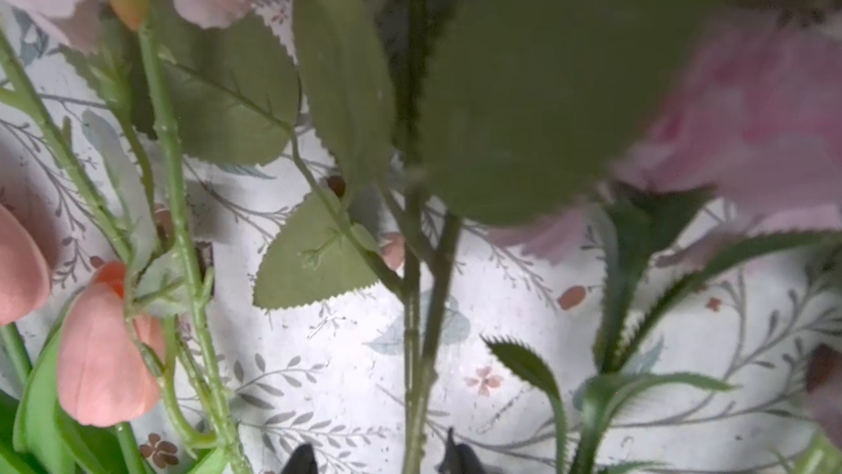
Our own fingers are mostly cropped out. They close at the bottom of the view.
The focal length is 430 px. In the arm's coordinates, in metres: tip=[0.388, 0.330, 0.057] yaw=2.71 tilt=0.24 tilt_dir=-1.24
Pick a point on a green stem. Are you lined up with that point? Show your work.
Green stem: at (412, 378)
Where the gripper would land: (414, 356)
Offset right in the picture ≈ 0.000 m
Offset up in the picture ≈ -0.008 m
Picture right, in the arm's axes = (cos(yaw), sin(yaw)) = (cos(2.71), sin(2.71)) = (-0.908, 0.418)
Picture up, in the arm's axes = (-sin(yaw), cos(yaw)) = (-0.418, -0.908)
Move = offset right × picture right + offset up × picture up = 0.000 × (-0.908, 0.418) + (-0.008) × (-0.418, -0.908) = (0.003, 0.007) m
Target = tip + move = (0.388, 0.330) + (0.003, 0.007) = (0.391, 0.337) m
Length of the move = √(0.003² + 0.007²) = 0.008 m
Lined up (within 0.02 m)? 0.008 < 0.02, so yes
